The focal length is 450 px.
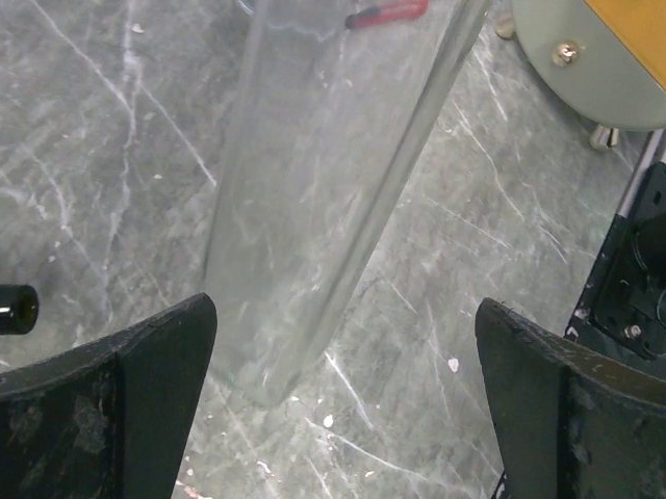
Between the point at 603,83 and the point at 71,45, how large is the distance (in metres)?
0.451

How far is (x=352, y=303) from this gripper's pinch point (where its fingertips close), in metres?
0.204

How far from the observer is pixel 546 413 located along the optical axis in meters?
0.091

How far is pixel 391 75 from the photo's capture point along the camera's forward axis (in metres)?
0.421

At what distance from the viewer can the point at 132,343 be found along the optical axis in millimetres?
101

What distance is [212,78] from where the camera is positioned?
39.2cm

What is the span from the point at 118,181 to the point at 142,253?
6.1cm

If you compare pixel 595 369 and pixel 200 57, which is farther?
pixel 200 57

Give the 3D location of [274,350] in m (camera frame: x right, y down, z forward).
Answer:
(-0.042, 0.074, 0.332)

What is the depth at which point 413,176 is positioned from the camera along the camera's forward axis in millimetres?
394

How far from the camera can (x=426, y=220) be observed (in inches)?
15.07

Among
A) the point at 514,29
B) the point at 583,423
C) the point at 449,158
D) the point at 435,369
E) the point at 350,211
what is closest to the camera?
the point at 583,423

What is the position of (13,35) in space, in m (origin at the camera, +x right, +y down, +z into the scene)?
(-0.255, -0.171, 0.374)

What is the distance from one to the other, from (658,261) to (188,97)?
0.425 m

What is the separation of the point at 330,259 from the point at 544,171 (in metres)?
0.230

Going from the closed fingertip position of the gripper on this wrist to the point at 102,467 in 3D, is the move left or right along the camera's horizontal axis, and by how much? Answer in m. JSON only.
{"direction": "left", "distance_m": 0.047}

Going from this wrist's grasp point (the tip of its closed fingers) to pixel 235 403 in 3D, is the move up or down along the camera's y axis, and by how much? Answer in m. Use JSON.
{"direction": "down", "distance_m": 0.089}

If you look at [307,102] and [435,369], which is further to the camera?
[307,102]

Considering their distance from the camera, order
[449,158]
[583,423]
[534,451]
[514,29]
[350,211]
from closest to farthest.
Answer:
[583,423] < [534,451] < [350,211] < [449,158] < [514,29]

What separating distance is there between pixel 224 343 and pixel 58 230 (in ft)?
0.475

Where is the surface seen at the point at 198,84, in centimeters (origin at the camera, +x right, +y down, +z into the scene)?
(-11.3, -13.9, 38.7)

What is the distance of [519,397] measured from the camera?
0.348 ft

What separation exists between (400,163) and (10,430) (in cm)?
36.2

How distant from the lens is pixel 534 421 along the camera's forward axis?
9.7 cm

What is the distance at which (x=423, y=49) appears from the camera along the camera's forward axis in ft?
1.422

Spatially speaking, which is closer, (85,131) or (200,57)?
(85,131)

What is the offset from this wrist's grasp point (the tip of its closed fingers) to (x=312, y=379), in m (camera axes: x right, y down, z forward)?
(-0.018, 0.077, 0.180)
